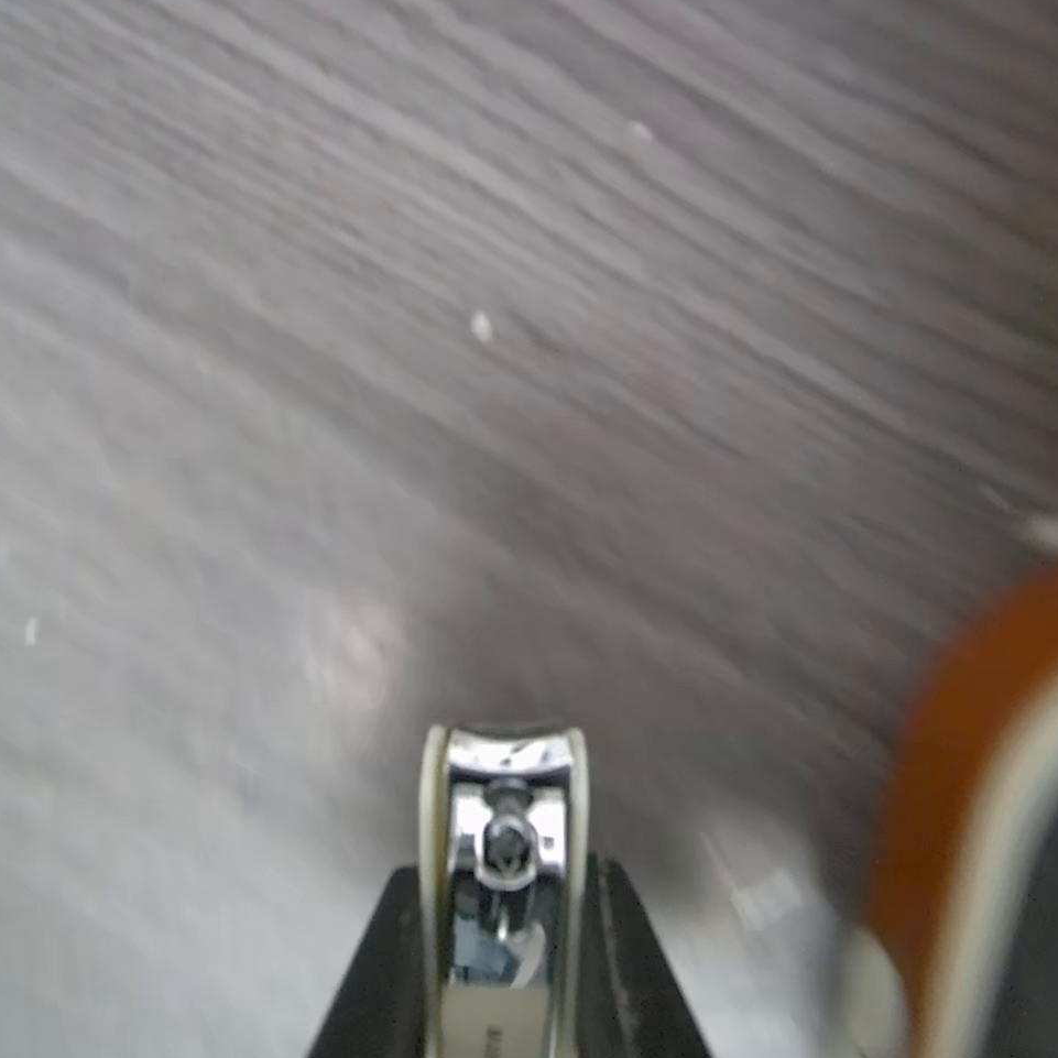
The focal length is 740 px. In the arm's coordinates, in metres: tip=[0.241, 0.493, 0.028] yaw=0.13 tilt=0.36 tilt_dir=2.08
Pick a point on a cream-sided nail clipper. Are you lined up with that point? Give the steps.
Cream-sided nail clipper: pixel (503, 828)
Where the gripper would land: (533, 896)
Gap right in the picture: about -0.002 m
Gap up in the picture: about 0.019 m
Picture right, in the arm's axes = (cos(yaw), sin(yaw)) = (cos(0.13), sin(0.13)) = (0.992, 0.130)
Picture up, in the arm's axes = (-sin(yaw), cos(yaw)) = (-0.130, 0.992)
Move = gap right * picture right + gap up * picture up = -0.002 * (0.992, 0.130) + 0.019 * (-0.130, 0.992) = (-0.004, 0.019) m
New position = tip + move = (0.241, 0.493) + (-0.004, 0.019) = (0.237, 0.512) m
Length of the move = sqrt((-0.004)^2 + 0.019^2) = 0.019 m
Lined up (within 0.02 m)? 0.019 < 0.02, so yes
